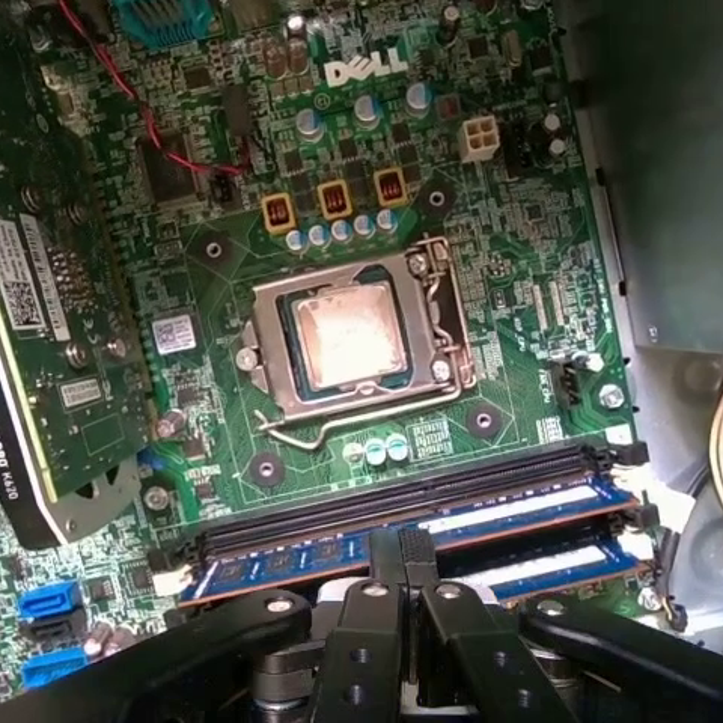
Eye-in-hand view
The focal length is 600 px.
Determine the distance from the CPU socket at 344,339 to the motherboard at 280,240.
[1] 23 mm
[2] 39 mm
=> [2]
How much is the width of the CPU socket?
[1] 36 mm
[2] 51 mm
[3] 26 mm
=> [2]
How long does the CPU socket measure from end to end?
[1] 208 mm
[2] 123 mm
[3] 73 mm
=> [3]
